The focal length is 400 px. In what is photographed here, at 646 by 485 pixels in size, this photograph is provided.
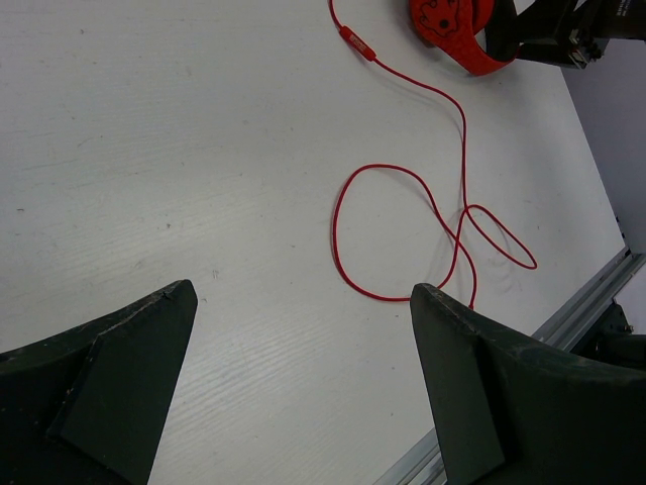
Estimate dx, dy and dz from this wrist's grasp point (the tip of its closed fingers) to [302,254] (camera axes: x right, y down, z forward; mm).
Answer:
(-5, -11, 168)

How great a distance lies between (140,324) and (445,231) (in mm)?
358

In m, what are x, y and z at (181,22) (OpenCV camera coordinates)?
(-0.101, -0.168, 0.296)

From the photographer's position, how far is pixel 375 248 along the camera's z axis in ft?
1.174

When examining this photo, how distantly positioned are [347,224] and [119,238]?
0.593ft

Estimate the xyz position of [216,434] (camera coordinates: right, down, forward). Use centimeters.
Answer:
(-6.5, 12.4, 25.8)

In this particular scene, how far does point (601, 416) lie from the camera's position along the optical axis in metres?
0.051

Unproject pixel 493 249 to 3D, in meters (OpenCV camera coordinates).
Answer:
(0.202, 0.003, 0.449)

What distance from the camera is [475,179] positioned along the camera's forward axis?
1.497ft

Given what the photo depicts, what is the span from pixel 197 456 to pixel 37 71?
0.849 ft

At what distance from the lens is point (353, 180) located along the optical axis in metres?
0.359

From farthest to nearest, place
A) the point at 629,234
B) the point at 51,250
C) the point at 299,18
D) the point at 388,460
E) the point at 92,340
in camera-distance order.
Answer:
the point at 629,234 > the point at 299,18 > the point at 388,460 > the point at 51,250 > the point at 92,340

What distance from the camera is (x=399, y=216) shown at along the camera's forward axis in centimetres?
38.1

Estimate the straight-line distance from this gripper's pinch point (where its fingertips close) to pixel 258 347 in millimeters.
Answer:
150

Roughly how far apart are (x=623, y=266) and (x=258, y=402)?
26.75 inches

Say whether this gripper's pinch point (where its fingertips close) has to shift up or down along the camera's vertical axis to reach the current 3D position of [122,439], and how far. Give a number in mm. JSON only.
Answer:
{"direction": "down", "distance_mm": 31}

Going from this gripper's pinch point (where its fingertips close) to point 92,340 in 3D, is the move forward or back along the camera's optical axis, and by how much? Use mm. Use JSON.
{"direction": "back", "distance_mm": 60}

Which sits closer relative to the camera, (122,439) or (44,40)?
(122,439)

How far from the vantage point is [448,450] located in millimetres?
108

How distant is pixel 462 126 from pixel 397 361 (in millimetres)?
284

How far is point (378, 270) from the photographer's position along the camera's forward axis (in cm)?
35.5

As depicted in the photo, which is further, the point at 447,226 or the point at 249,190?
the point at 447,226

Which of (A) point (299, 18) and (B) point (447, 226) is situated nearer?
(A) point (299, 18)

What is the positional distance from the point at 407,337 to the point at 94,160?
28.5 cm

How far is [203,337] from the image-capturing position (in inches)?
10.42

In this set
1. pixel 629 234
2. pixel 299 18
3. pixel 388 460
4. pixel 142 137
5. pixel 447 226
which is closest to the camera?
pixel 142 137

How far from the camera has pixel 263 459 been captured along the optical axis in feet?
0.892
